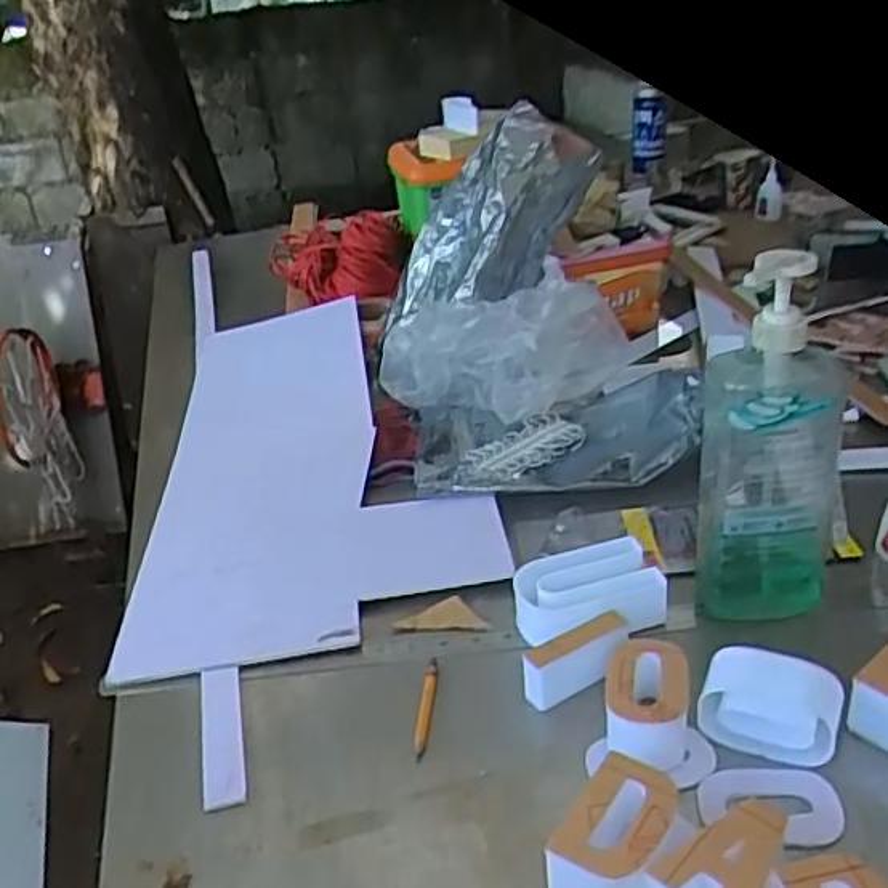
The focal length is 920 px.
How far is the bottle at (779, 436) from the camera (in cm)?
68.2
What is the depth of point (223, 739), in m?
0.657
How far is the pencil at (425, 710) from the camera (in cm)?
67.0
